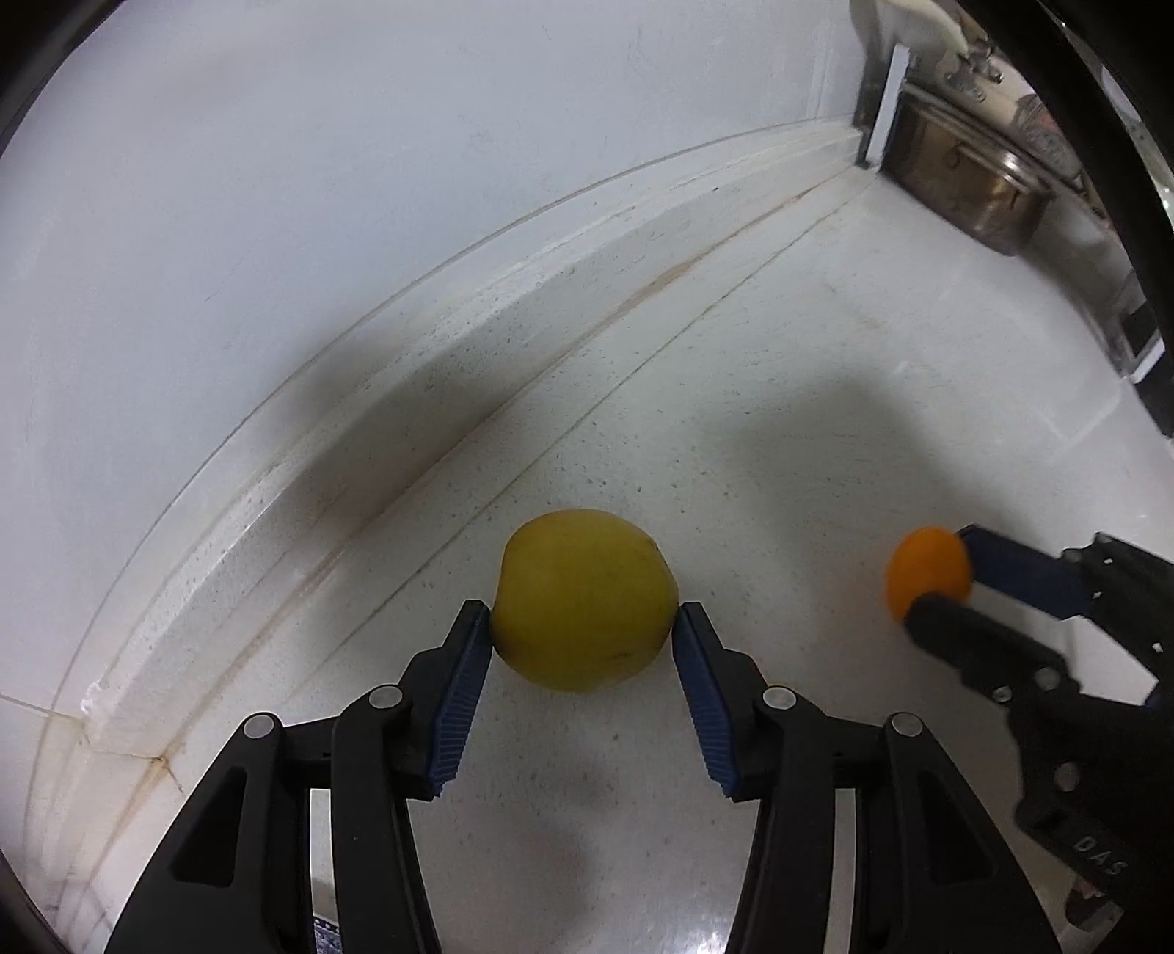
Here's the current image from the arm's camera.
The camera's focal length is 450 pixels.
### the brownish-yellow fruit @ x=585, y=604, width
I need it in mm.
44 mm

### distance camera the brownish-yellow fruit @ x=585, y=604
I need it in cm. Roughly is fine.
10 cm

